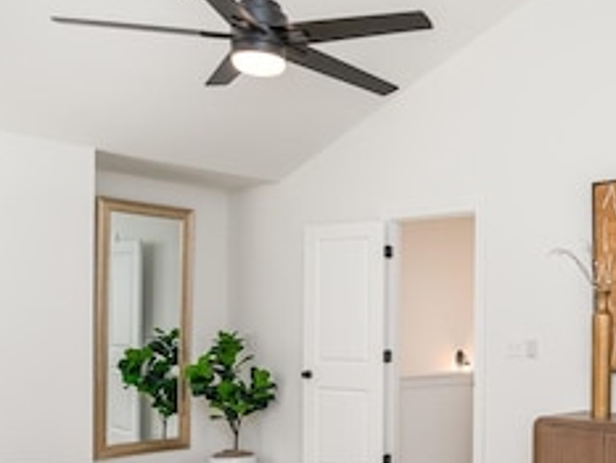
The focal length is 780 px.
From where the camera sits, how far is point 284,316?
249 inches

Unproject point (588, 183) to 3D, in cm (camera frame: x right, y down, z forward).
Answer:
(160, -28, 431)

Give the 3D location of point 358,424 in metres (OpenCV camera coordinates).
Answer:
(0.37, 1.38, 5.54)

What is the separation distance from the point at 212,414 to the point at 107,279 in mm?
1325

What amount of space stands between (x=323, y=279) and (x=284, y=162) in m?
0.94

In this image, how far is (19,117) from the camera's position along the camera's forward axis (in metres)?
5.20

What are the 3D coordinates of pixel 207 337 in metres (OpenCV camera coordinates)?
(-0.76, 0.88, 6.65)

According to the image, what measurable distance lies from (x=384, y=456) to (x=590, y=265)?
209 cm

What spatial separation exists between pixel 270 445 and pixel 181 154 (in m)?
2.33

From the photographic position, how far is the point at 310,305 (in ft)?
19.6

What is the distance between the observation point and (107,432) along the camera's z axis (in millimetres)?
6051

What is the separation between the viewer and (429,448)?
19.2ft

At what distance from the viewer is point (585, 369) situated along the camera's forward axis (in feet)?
13.7

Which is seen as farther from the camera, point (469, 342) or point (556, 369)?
point (469, 342)

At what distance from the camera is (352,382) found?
5615 mm

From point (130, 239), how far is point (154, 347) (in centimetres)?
83

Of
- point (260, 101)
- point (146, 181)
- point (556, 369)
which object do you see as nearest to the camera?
point (556, 369)

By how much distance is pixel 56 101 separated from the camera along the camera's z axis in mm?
5071

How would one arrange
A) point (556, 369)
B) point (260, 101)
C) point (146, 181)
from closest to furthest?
point (556, 369)
point (260, 101)
point (146, 181)

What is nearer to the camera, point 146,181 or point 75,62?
point 75,62

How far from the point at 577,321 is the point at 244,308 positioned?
317 cm

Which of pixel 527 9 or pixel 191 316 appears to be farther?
pixel 191 316

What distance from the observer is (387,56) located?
197 inches
